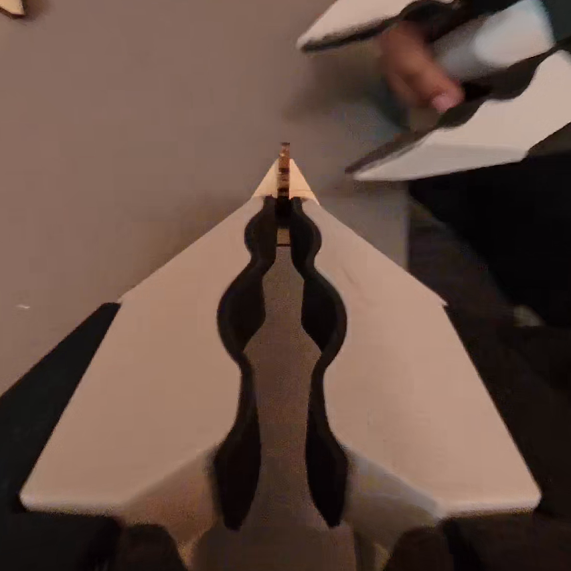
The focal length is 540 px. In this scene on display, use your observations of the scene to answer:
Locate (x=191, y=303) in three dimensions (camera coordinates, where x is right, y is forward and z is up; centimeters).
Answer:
(-1.6, 9.6, -0.3)

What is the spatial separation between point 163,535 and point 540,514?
0.143 ft

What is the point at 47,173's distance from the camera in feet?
0.549

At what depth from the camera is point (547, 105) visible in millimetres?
181

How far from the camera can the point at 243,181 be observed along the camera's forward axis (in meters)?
0.213

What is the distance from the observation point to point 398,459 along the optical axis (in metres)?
0.070

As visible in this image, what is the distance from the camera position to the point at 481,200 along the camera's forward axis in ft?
1.248

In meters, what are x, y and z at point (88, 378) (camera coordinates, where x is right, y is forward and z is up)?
(-0.029, 0.082, -0.014)

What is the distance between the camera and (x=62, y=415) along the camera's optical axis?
0.077 meters

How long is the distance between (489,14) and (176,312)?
0.189 m

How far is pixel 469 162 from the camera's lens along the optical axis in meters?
0.174

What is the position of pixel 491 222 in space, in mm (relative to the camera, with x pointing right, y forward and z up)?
(150, 386, 47)

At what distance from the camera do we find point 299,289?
0.205 meters

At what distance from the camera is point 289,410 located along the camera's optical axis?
18.0cm
